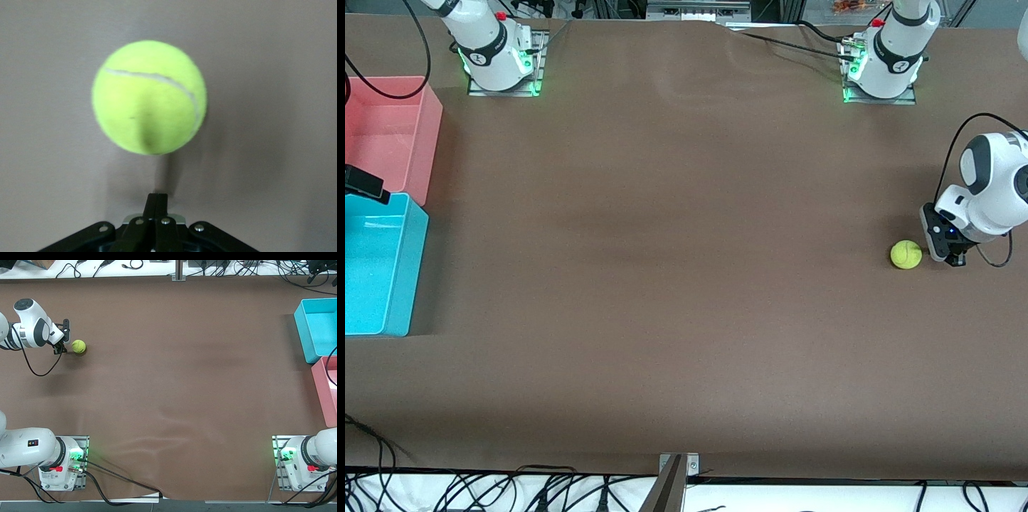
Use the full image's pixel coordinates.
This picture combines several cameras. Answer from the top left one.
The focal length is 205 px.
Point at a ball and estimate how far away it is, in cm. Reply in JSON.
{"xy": [149, 97], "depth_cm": 9.8}
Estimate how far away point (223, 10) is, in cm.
14.4
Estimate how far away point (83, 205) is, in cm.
16.2
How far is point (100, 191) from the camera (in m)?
0.161
